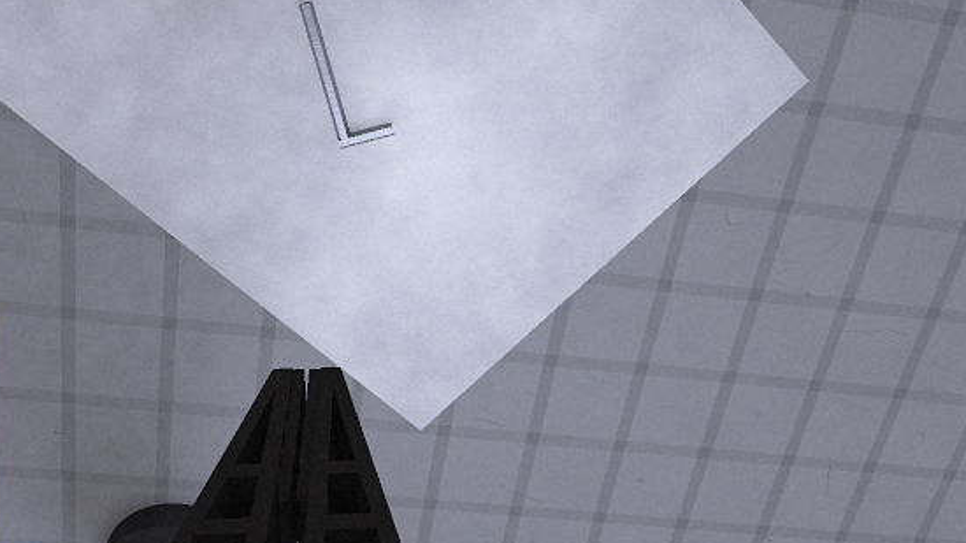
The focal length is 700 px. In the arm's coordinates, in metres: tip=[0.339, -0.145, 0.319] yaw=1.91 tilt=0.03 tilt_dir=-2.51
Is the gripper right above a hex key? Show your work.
Hex key: pixel (332, 88)
Spot straight below the gripper: (342, 115)
Error right in the image: about -0.004 m
Error up in the image: about 0.014 m
Image right, in the arm's axes = (cos(yaw), sin(yaw)) = (cos(1.91), sin(1.91)) = (-0.333, 0.943)
Image up, in the arm's axes = (-sin(yaw), cos(yaw)) = (-0.943, -0.333)
Move = error right * image right + error up * image up = -0.004 * (-0.333, 0.943) + 0.014 * (-0.943, -0.333) = (-0.012, -0.008) m
New position = tip + move = (0.339, -0.145) + (-0.012, -0.008) = (0.327, -0.153) m
Distance to move = sqrt((-0.012)^2 + (-0.008)^2) = 0.014 m
Lined up (within 0.02 m)? 0.014 < 0.02, so yes
